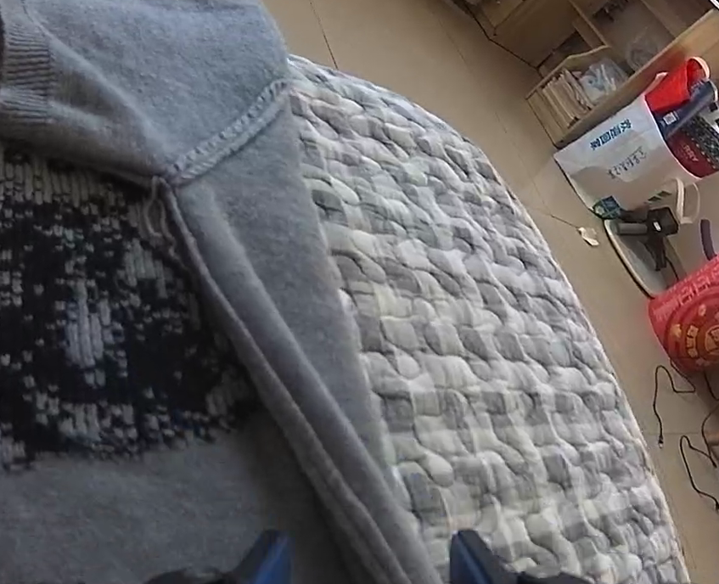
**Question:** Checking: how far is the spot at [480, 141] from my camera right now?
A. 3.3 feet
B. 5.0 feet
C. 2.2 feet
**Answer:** B

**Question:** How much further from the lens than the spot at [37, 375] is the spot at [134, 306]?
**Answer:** 0.1 feet

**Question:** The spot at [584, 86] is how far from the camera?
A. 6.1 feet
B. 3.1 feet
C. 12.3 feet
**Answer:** A

